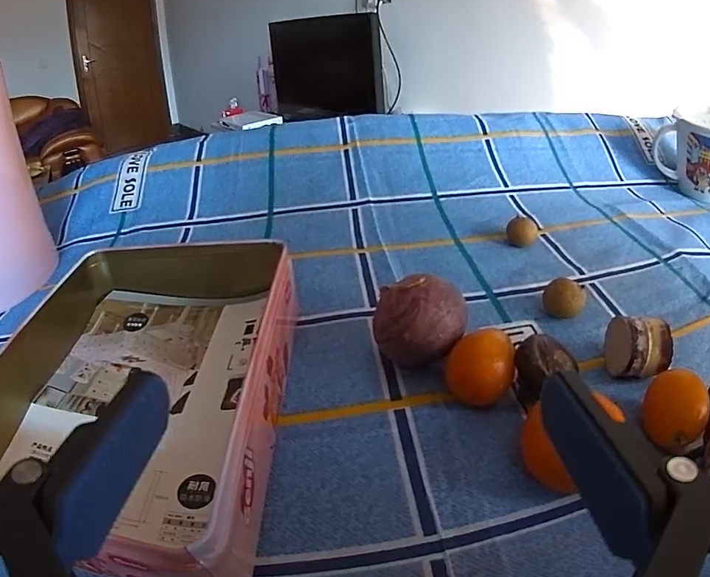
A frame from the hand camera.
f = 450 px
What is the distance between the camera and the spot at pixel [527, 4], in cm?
~110.0 cm
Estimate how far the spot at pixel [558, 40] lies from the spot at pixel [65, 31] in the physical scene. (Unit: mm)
~3945 mm
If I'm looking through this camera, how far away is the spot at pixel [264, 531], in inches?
~6.4 in
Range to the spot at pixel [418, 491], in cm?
~17.4 cm
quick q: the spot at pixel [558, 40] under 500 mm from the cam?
No
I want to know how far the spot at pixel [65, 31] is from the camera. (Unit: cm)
~287.3 cm
